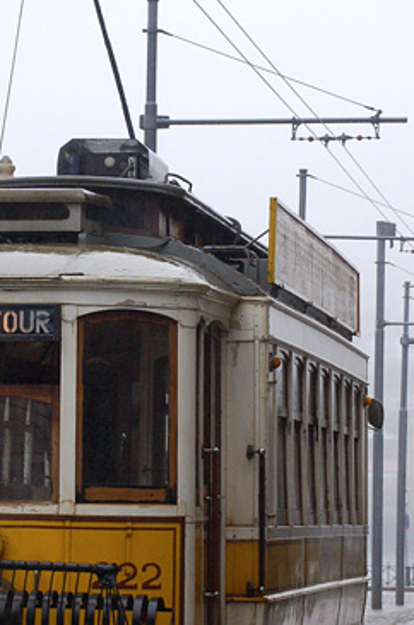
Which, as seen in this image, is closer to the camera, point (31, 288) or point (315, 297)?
point (31, 288)

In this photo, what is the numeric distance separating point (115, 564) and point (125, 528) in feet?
0.61

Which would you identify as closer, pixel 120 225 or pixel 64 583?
pixel 64 583

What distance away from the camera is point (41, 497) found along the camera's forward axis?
10.8 meters

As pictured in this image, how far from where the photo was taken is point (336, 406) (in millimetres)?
15529

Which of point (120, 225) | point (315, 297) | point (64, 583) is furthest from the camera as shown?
point (315, 297)

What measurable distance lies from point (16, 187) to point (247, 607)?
8.85 ft

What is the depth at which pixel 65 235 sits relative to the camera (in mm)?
11679

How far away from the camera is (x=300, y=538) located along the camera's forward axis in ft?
44.7

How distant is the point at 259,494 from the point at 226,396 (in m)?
0.59

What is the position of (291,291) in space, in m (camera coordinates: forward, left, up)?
(13.40, -0.53, 0.13)

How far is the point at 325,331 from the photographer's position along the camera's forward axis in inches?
585

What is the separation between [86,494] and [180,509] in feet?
1.58

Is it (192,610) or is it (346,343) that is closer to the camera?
(192,610)

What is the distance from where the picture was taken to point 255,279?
43.2 ft

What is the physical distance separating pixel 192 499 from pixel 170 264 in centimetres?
125

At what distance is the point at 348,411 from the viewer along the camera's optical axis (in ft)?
53.6

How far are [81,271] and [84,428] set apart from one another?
0.83 m

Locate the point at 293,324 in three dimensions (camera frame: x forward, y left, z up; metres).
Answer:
(13.15, -0.53, -0.07)

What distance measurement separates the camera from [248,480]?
11.9 metres

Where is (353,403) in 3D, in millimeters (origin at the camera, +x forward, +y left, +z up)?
(16764, -1147, -711)

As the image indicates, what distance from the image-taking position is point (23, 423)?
429 inches

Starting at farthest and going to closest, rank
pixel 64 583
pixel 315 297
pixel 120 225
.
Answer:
pixel 315 297
pixel 120 225
pixel 64 583
